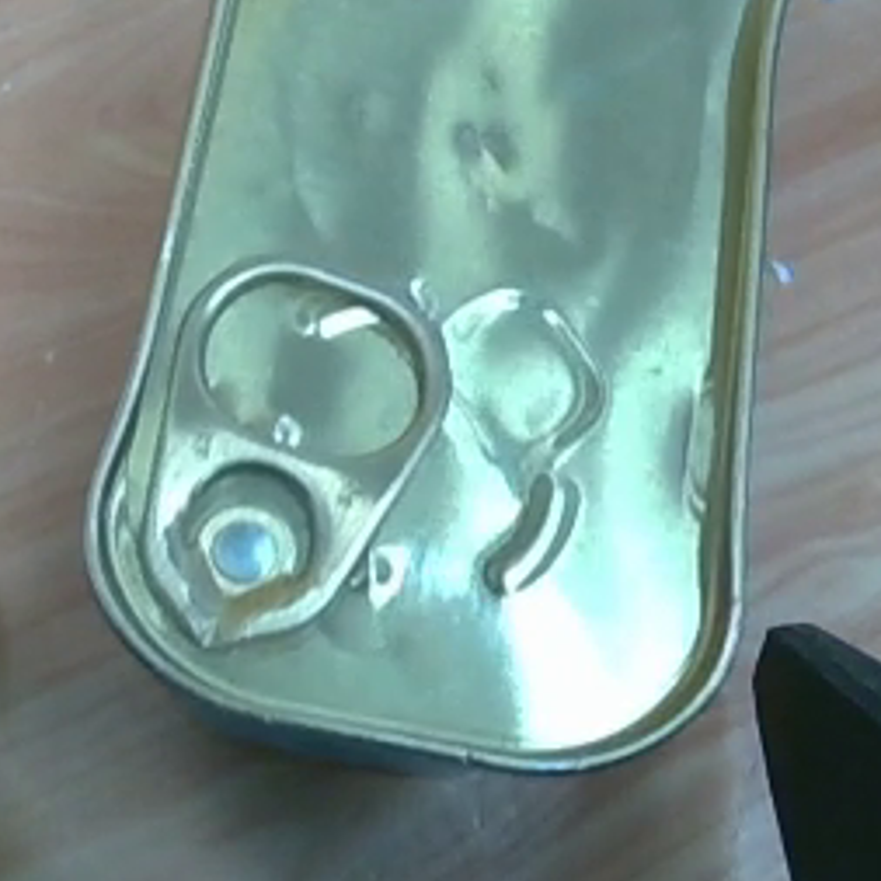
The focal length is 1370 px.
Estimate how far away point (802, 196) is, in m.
0.18
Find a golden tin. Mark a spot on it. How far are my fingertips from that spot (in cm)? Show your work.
Where the fingertips would meet: at (362, 645), depth ≈ 14.9 cm
Golden tin: at (412, 517), depth ≈ 11.5 cm
Ahead = object depth - fingertip depth = 11.5 - 14.9 = -3.4 cm
Right of the fingertips ≈ 0.4 cm
Down from the fingertips ≈ -1.5 cm
Straight-line distance = sqrt(ahead^2 + right^2 + down^2) = sqrt((-3.4)^2 + 0.4^2 + (-1.5)^2) = 3.7 cm
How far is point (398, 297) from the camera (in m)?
0.12
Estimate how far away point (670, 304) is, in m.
0.12
